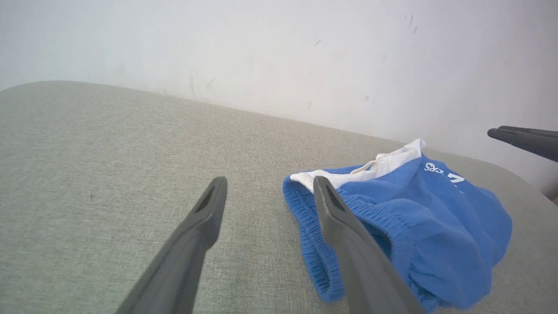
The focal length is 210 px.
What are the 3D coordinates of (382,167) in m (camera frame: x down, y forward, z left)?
(0.000, 0.233, -0.113)

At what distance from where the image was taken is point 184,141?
0.855 ft

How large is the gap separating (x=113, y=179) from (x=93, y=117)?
127mm

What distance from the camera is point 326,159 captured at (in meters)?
0.30

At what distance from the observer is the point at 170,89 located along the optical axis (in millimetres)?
470

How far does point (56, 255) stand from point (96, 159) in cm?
10.1

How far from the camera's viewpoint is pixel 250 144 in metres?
0.29

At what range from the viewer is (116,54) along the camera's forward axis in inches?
16.42

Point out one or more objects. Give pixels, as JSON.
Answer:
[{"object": "garment", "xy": [436, 218]}, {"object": "waistband", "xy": [314, 244]}]

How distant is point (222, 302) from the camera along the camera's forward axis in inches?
5.63

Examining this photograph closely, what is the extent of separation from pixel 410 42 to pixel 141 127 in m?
0.51

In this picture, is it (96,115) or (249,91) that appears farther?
(249,91)

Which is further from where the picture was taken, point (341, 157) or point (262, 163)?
point (341, 157)

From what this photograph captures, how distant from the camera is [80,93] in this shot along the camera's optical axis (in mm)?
306

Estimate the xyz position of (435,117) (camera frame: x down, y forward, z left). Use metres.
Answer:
(-0.127, 0.541, -0.406)

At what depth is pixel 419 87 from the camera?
0.49 m

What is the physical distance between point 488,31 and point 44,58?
0.92 meters

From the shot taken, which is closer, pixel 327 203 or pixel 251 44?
pixel 327 203
